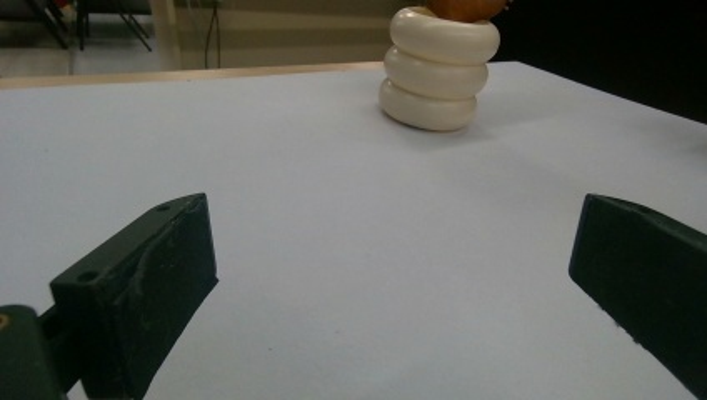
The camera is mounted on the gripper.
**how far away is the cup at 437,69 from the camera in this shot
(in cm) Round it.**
~32 centimetres.

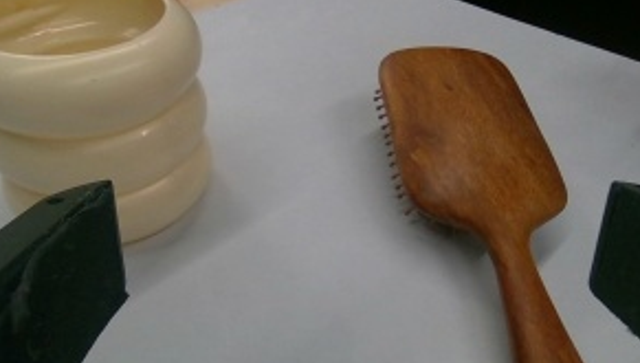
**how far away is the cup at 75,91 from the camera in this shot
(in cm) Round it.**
~17 centimetres.

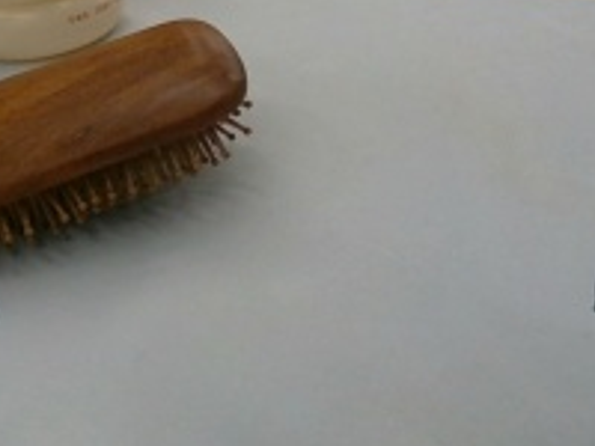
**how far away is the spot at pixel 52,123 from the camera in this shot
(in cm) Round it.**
~20 centimetres.

